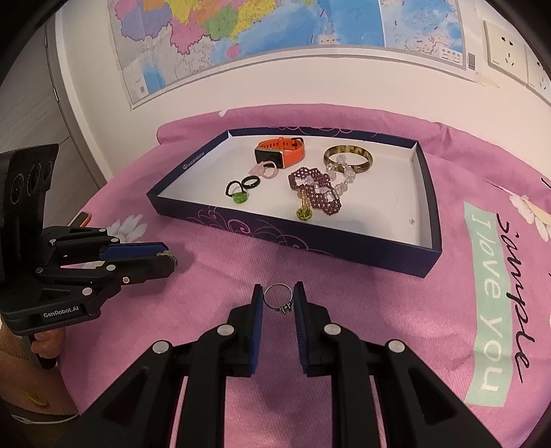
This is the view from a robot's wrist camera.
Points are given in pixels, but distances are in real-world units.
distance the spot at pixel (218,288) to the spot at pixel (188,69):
511 mm
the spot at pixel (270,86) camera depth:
327 mm
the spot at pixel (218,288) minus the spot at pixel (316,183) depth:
-48 mm
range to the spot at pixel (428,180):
159 mm
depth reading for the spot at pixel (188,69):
350 mm
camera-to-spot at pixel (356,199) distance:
194 mm
